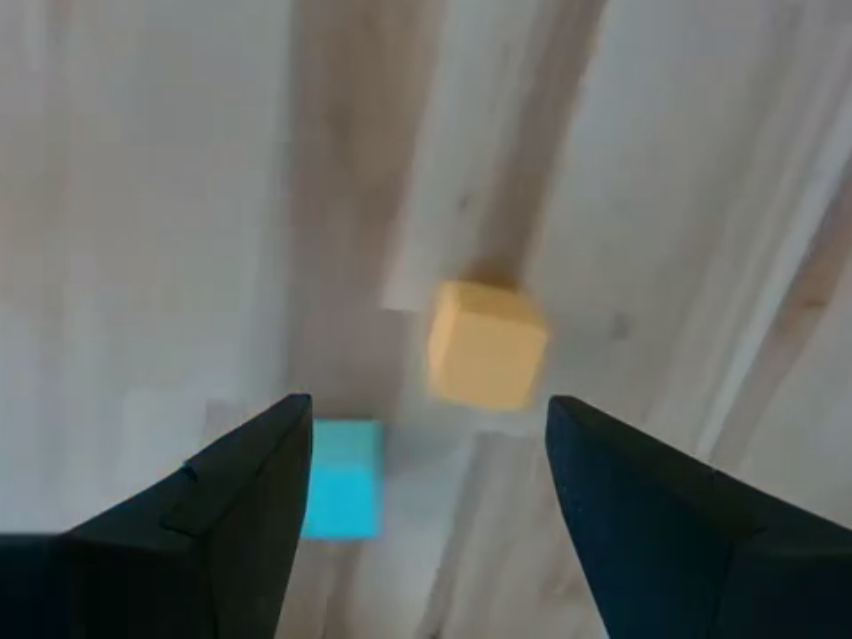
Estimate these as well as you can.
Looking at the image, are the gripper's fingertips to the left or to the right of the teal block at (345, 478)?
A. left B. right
B
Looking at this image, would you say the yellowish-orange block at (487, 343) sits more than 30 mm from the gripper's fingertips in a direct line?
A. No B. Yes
B
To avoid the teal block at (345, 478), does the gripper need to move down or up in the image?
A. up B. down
A
